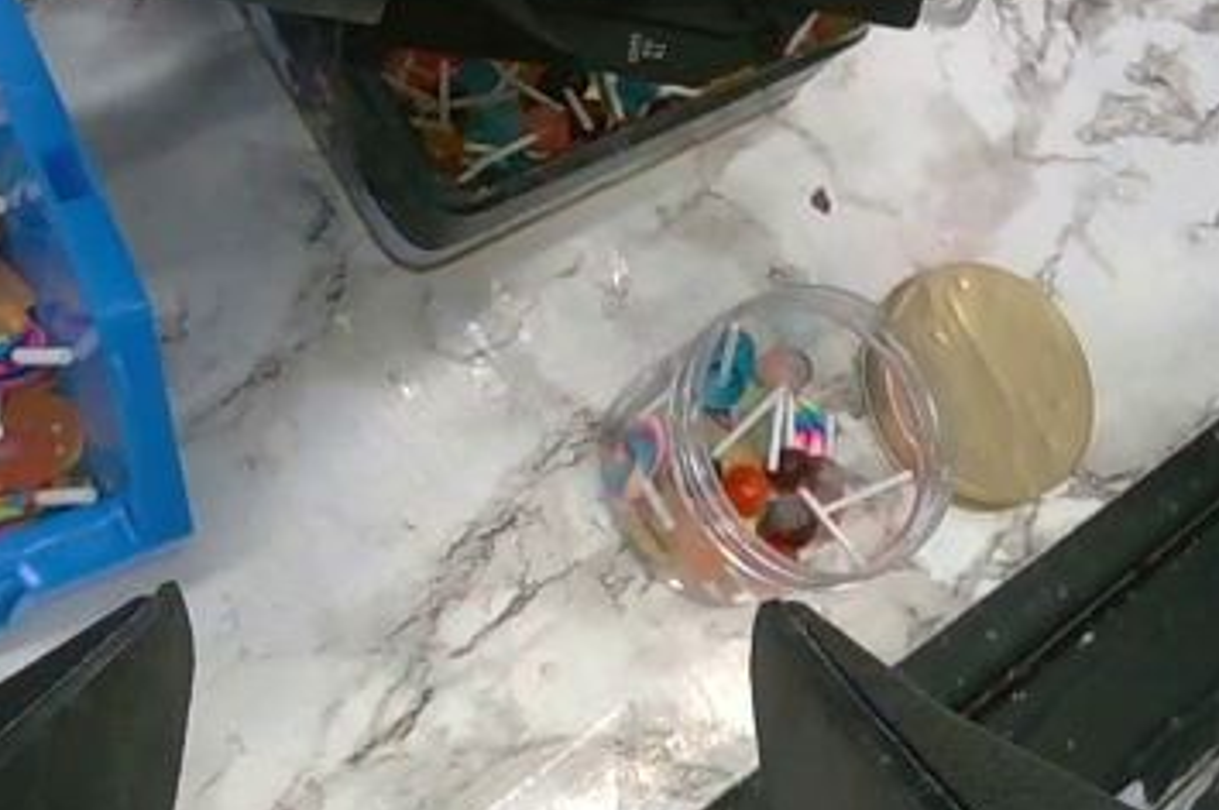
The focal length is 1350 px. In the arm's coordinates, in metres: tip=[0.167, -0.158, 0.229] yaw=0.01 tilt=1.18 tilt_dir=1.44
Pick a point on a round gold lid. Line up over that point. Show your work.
Round gold lid: pixel (994, 348)
Going straight down, the gripper lands at: (233, 755)
Error right in the picture: about 0.240 m
Error up in the picture: about 0.137 m
Picture right, in the arm's axes = (cos(yaw), sin(yaw)) = (cos(0.01), sin(0.01)) = (1.000, 0.010)
Picture up, in the arm's axes = (-sin(yaw), cos(yaw)) = (-0.010, 1.000)
Move = error right * picture right + error up * picture up = 0.240 * (1.000, 0.010) + 0.137 * (-0.010, 1.000) = (0.239, 0.139) m
Goal = tip + move = (0.167, -0.158) + (0.239, 0.139) = (0.406, -0.019) m
Length of the move = sqrt(0.239^2 + 0.139^2) = 0.276 m
Lined up already (within 0.02 m)? 0.276 >= 0.02, so no
